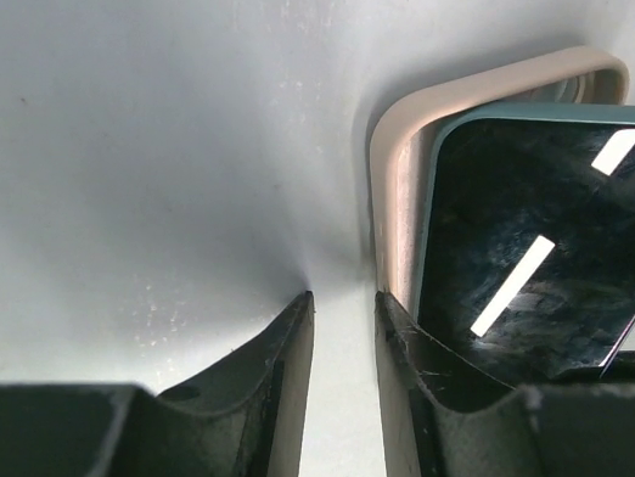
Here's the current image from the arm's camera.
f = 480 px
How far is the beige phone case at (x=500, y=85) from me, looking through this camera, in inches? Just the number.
4.5
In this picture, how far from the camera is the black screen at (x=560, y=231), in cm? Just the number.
13.0
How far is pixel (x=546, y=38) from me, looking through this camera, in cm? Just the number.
12.4
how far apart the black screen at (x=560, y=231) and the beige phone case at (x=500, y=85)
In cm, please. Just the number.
4.5
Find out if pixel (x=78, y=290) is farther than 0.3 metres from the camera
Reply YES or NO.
NO
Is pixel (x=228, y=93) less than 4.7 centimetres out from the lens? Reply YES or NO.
NO
